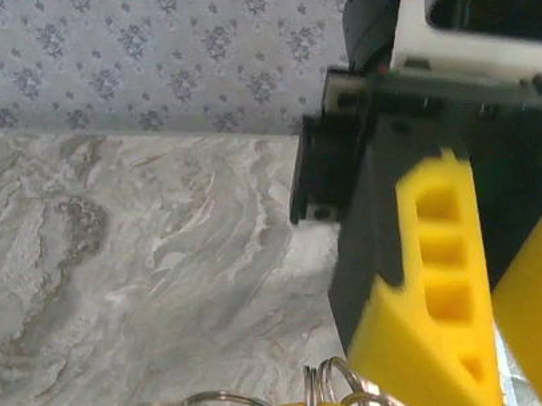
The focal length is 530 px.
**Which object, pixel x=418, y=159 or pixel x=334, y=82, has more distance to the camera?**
pixel x=334, y=82

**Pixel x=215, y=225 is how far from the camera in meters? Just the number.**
0.602

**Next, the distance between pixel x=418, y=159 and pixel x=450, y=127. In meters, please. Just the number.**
0.018

